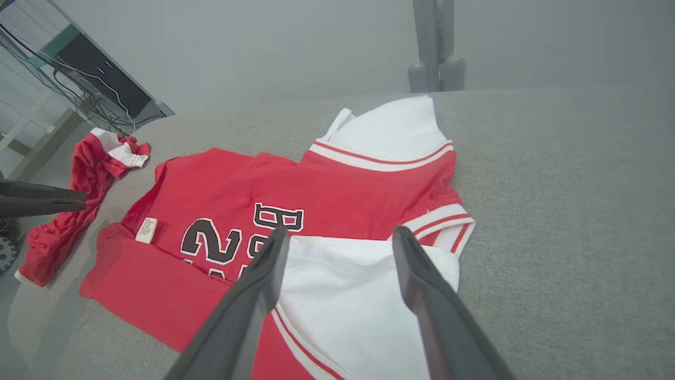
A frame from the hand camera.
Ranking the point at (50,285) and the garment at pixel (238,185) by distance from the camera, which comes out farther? The point at (50,285).
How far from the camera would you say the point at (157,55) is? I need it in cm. ~79.0 cm.
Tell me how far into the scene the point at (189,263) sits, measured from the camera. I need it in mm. ~278 mm.
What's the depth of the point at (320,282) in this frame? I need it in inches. ~7.9 in.
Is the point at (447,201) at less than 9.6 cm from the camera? Nope.
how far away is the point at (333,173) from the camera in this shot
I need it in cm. ~26.7 cm.
